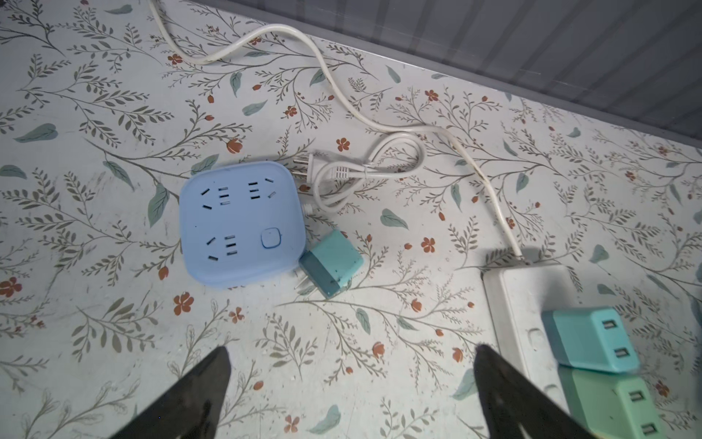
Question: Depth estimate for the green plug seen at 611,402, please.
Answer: around 0.176 m

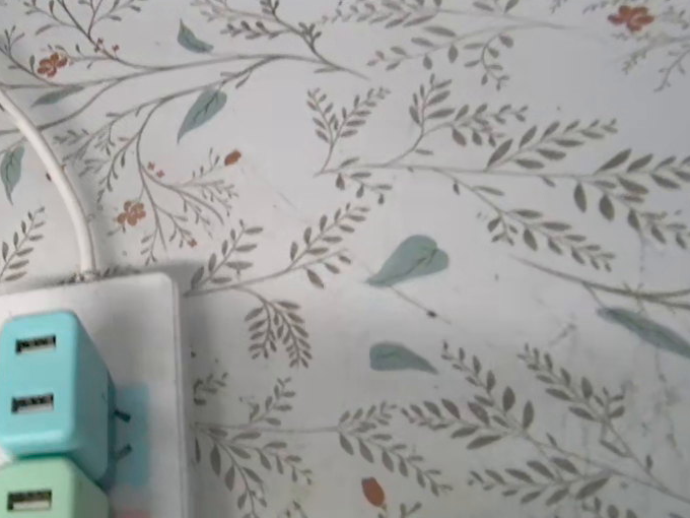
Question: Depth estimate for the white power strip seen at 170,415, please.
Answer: around 0.220 m

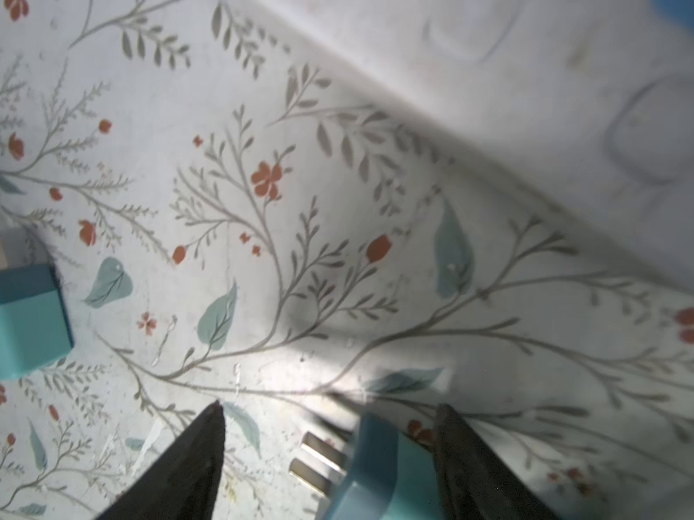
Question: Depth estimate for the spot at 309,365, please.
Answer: around 0.116 m

